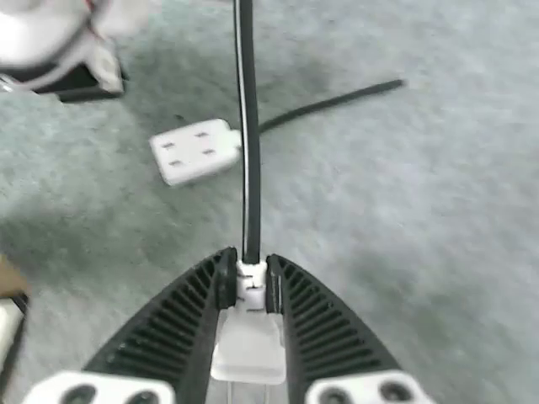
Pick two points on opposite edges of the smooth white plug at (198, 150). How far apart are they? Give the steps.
True span ≈ 3.5 cm
Edge pixels: (190, 125), (207, 175)
Span in the image = √((207 - 190)² + (175 - 125)²) = 53 px
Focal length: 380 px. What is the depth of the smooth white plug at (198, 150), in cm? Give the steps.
Depth = focal length · true span / span in the image = 380 · 3.5 / 53 = 25.1 cm
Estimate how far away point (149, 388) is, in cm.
7.2
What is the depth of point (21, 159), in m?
0.249
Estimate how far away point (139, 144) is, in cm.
25.9
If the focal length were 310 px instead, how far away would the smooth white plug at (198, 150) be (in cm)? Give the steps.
Depth = focal length · true span / span in the image = 310 · 3.5 / 53 = 20.5 cm
